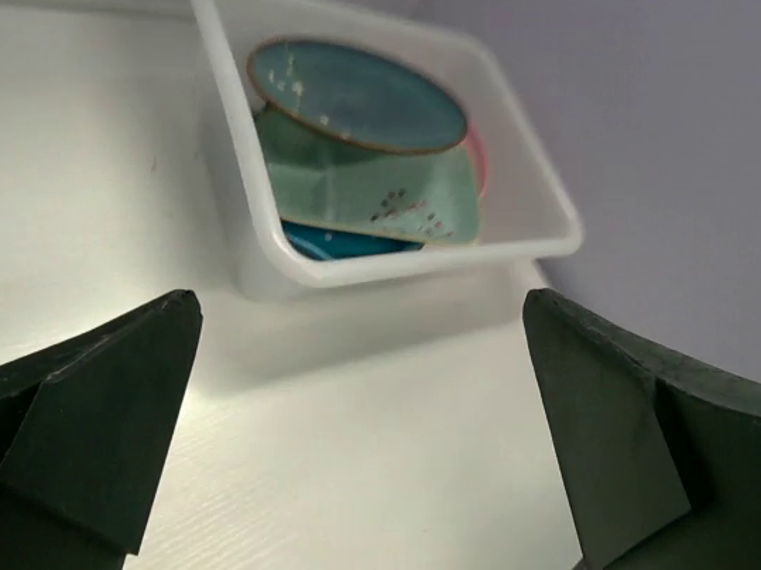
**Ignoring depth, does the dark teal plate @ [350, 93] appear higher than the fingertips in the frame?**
Yes.

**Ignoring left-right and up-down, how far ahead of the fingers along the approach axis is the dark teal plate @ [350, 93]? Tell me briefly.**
14.7 inches forward.

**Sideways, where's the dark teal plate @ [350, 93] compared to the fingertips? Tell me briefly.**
From here, 0.9 inches to the left.

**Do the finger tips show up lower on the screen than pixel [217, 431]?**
No.

